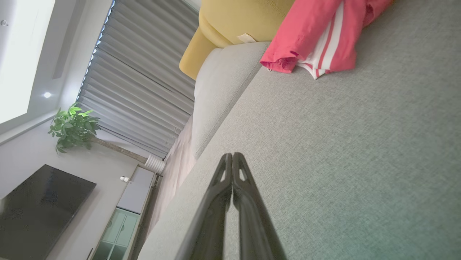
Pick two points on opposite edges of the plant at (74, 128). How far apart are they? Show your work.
Physical size ≈ 78.3 cm
Endpoints: (62, 152), (83, 111)
Size in pixels = √((83 - 62)² + (152 - 111)²) = 46 px
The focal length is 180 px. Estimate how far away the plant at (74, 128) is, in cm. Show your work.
Depth = focal length · physical size / size in pixels = 180 · 78.3 / 46 = 306.4 cm
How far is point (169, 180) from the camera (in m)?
2.65
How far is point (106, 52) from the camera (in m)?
3.22
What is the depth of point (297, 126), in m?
0.20
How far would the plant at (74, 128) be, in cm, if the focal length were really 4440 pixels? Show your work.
Depth = focal length · physical size / size in pixels = 4440 · 78.3 / 46 = 7557.7 cm
